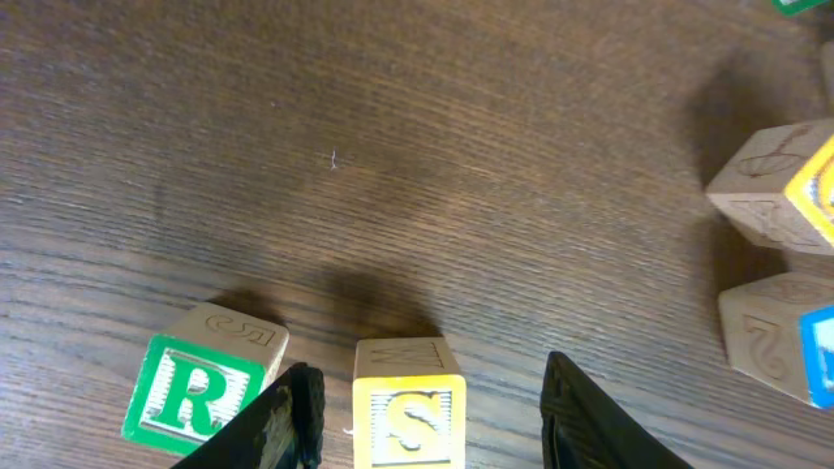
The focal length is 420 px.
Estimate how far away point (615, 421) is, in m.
0.07
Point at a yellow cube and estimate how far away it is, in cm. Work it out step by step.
Location: (409, 384)
Edges: (353, 403), (464, 403)
Size in the image = 464 - 353 = 111 px
Actual size ≈ 3.0 cm
Distance from the camera = focal length × actual size / size in the image = 420 × 3.0 / 111 = 11.4 cm
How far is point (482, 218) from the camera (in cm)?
14.3
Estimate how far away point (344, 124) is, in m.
0.14
